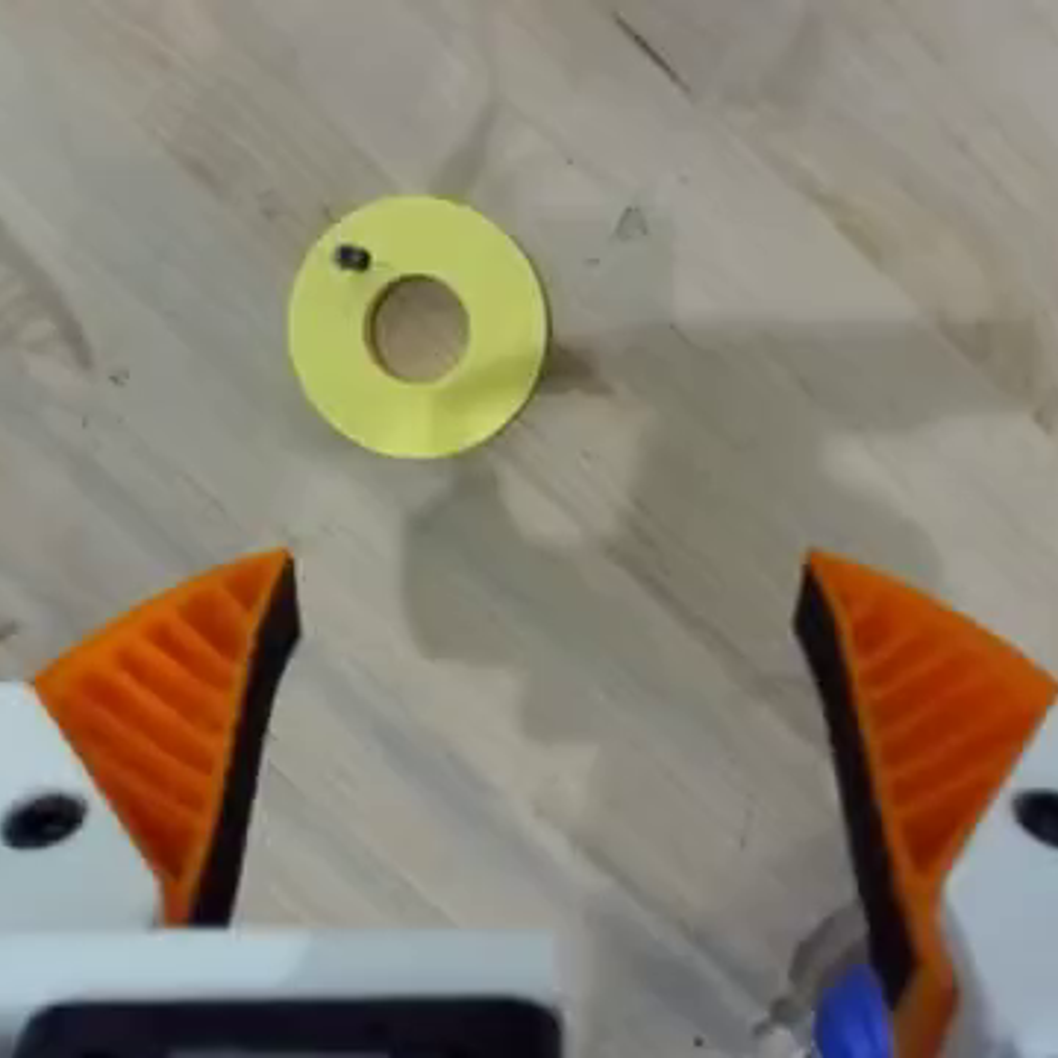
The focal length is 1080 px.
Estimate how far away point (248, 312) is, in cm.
38.2
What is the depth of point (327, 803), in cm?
41.4
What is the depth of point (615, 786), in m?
0.407
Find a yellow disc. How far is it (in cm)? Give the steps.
Position in the image: (424, 236)
Endpoints: (325, 235), (508, 418)
Apparent span = √((508 - 325)² + (418 - 235)²) = 259 px
Physical span ≈ 8.7 cm
Depth = focal length · physical span / apparent span = 1080 · 8.7 / 259 = 36.3 cm
